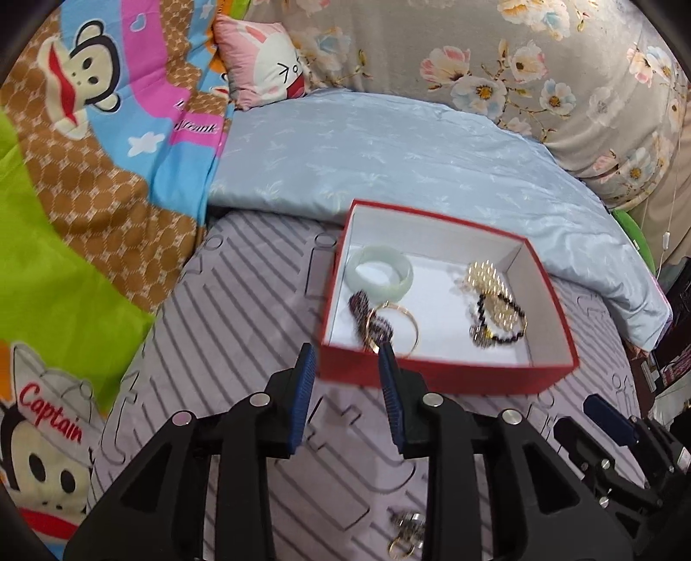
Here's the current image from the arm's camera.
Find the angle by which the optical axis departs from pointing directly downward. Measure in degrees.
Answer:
About 42°
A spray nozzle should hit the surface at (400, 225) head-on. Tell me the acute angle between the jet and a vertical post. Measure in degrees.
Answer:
About 87°
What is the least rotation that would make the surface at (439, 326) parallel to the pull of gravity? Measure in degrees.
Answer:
About 90°
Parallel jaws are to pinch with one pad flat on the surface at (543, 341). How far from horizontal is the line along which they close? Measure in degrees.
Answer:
About 2°
